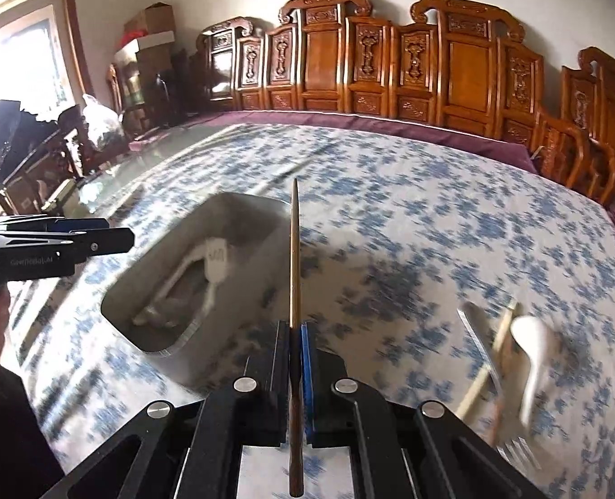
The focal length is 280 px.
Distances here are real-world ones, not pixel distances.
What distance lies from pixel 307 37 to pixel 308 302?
4.714ft

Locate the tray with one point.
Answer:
(188, 351)

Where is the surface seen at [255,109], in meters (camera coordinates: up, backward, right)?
(0.834, -1.472, -0.299)

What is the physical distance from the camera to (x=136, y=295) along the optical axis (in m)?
0.25

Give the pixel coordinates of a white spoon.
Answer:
(535, 346)

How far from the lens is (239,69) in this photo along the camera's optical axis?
140.2cm

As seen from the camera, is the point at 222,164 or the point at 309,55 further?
the point at 309,55

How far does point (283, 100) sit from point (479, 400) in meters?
1.54

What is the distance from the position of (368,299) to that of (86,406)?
306mm

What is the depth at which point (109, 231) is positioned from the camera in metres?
0.16

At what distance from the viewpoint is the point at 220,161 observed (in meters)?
0.57

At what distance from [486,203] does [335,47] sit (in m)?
1.18

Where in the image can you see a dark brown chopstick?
[293, 252]

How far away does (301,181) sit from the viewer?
45.1cm

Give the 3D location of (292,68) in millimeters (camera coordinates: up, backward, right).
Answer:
(969, -1250, -67)

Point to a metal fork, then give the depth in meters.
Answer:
(481,342), 0.205 meters

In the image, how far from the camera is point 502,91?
80.4 centimetres

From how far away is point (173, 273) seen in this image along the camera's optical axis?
293 mm

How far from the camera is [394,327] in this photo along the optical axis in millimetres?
232

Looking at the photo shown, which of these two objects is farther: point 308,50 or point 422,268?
point 308,50

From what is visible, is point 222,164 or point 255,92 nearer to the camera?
point 222,164
